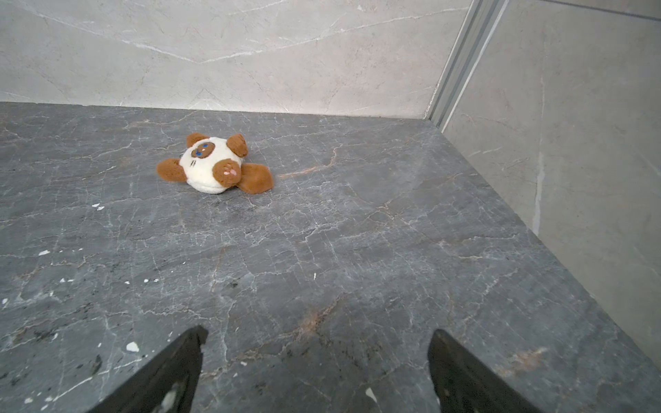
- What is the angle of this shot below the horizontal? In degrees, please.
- around 44°
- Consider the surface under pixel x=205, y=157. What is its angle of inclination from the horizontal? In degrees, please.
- around 16°
